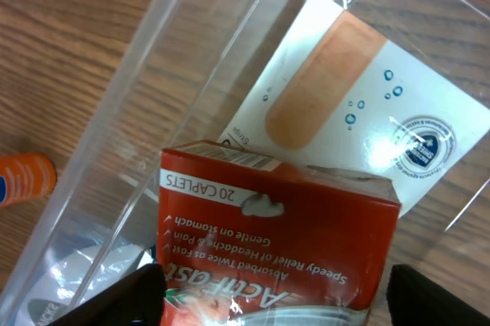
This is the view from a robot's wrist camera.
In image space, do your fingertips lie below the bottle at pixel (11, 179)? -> yes
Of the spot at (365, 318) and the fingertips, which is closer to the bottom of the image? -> the spot at (365, 318)
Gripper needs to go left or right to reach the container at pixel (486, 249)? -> right
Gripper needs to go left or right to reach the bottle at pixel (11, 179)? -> left
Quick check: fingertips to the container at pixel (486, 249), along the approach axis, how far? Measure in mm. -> approx. 52 mm
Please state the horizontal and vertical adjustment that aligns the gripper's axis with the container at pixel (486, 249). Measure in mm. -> 108 mm to the right / 30 mm down
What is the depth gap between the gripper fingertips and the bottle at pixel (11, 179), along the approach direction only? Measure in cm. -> approx. 6.9 cm
